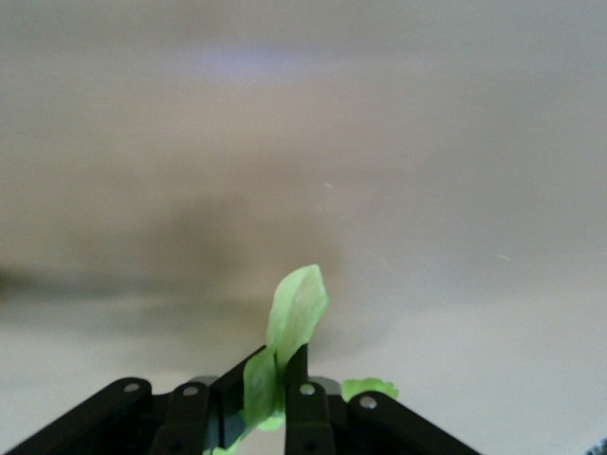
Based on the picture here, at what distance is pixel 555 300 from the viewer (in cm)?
26.6

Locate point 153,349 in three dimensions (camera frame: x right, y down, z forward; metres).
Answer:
(-0.095, 0.075, 0.227)

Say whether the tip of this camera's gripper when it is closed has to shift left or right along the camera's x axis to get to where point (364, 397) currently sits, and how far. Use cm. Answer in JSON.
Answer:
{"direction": "right", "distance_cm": 2.9}

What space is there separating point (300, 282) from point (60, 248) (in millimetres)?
117

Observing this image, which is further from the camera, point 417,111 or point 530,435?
point 530,435

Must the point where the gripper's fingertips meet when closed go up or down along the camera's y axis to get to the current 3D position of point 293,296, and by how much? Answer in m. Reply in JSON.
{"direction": "up", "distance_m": 0.036}

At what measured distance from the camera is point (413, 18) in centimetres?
12.9

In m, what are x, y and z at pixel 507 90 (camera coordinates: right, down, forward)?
(0.085, -0.058, 0.153)

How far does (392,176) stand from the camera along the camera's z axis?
17.2 centimetres

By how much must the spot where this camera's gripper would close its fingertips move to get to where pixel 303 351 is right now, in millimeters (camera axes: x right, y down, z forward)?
(10, -11, -18)

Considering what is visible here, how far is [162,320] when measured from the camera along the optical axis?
0.21m

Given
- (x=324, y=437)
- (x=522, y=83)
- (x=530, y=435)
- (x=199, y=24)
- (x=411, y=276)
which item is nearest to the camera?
(x=324, y=437)

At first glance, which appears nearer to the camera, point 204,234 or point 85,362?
point 204,234

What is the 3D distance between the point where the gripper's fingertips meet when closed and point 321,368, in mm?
119

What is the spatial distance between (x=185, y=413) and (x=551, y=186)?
20.1 cm

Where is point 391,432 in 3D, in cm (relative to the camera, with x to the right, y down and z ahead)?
(2.2, 5.4, 9.6)

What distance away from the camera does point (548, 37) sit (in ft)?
0.46

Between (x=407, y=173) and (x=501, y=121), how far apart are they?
0.05 m

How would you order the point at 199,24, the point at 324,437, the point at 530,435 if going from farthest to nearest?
the point at 530,435
the point at 199,24
the point at 324,437

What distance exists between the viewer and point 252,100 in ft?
0.46

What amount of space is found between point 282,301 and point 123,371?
16.6cm

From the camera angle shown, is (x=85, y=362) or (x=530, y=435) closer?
(x=85, y=362)

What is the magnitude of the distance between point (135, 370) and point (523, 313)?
0.907ft

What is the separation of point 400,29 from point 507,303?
209 mm

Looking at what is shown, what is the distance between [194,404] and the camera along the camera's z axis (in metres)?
0.10

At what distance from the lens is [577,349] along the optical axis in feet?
1.06

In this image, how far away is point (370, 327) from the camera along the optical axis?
0.814 ft
